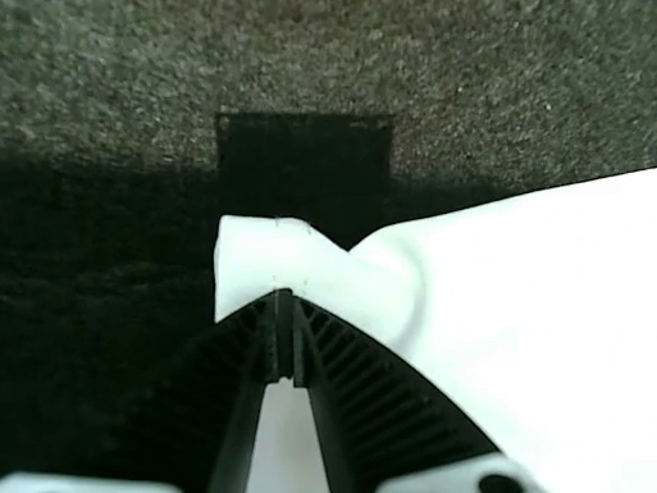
The spot at pixel (471,487) vs the spot at pixel (437,54), which is nearer the lens? -> spot at pixel (471,487)
Where along the depth axis is the spot at pixel (141,242), counting from the camera, in millimetres? Just the number. -> 137
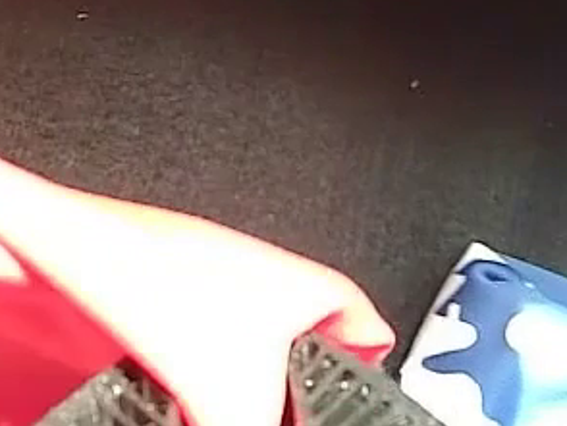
The spot at pixel (249,76) vs the spot at pixel (336,417), which is nearer the lens? -> spot at pixel (336,417)
Where along the depth axis is the spot at pixel (66,157), counting from the camera, in millimetres? Just the number. -> 220
